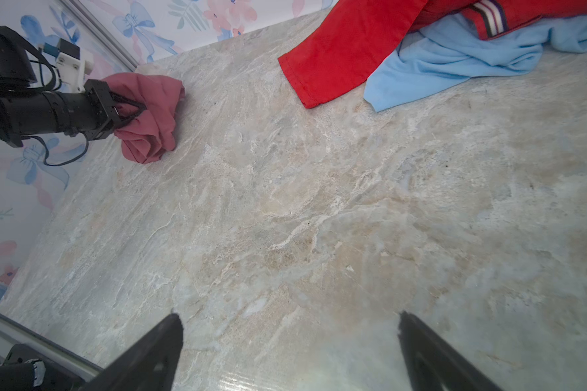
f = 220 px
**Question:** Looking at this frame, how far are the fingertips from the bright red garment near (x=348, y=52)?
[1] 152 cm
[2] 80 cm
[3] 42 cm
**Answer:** 3

